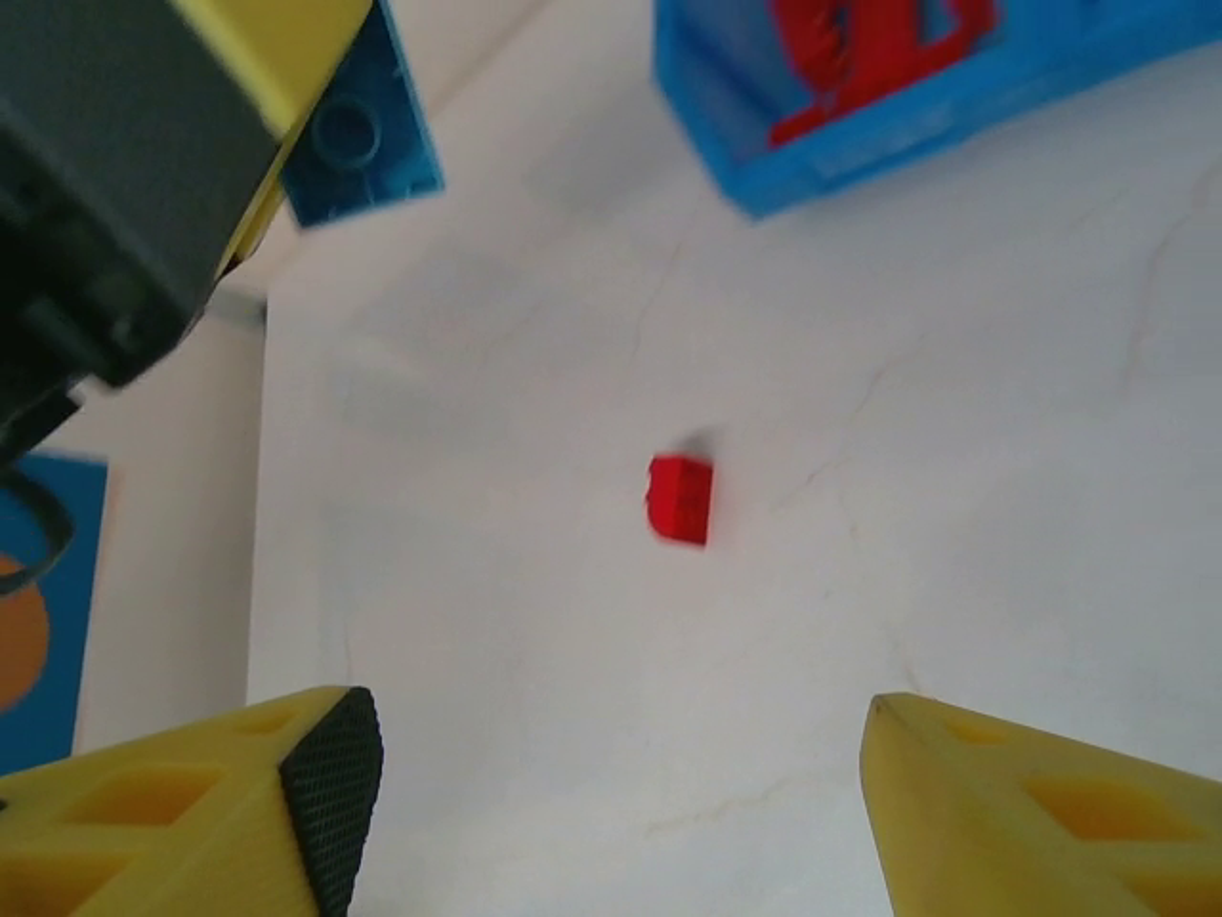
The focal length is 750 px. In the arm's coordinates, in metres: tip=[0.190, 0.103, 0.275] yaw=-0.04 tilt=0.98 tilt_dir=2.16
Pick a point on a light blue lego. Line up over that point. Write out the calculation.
Light blue lego: pixel (367, 134)
Going straight down, the gripper lands at: (1075, 686)
Gap right in the image ≈ -0.055 m
Gap up in the image ≈ 0.108 m
Image right, in the arm's axes = (cos(yaw), sin(yaw)) = (cos(-0.04), sin(-0.04)) = (0.999, -0.040)
Image up, in the arm's axes = (-sin(yaw), cos(yaw)) = (0.040, 0.999)
Move = gap right × image right + gap up × image up = -0.055 × (0.999, -0.040) + 0.108 × (0.040, 0.999) = (-0.051, 0.110) m
New position = tip + move = (0.190, 0.103) + (-0.051, 0.110) = (0.139, 0.213) m
Distance to move = √((-0.051)² + 0.110²) = 0.121 m
Lined up to begin with (within 0.02 m)? 0.121 ≥ 0.02, so no
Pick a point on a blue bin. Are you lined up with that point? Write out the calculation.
Blue bin: pixel (917, 134)
Going straight down, the gripper lands at: (1075, 686)
Gap right in the image ≈ -0.022 m
Gap up in the image ≈ 0.237 m
Image right, in the arm's axes = (cos(yaw), sin(yaw)) = (cos(-0.04), sin(-0.04)) = (0.999, -0.040)
Image up, in the arm's axes = (-sin(yaw), cos(yaw)) = (0.040, 0.999)
Move = gap right × image right + gap up × image up = -0.022 × (0.999, -0.040) + 0.237 × (0.040, 0.999) = (-0.012, 0.238) m
New position = tip + move = (0.190, 0.103) + (-0.012, 0.238) = (0.178, 0.341) m
Distance to move = √((-0.012)² + 0.238²) = 0.238 m
Lined up (within 0.02 m)? 0.238 ≥ 0.02, so no
